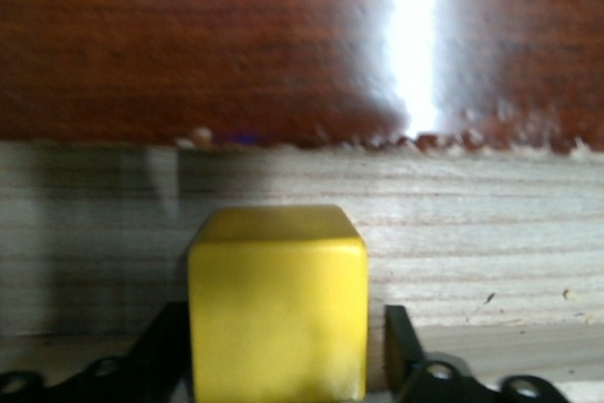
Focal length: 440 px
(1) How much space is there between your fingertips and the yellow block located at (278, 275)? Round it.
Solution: It's 2 inches.
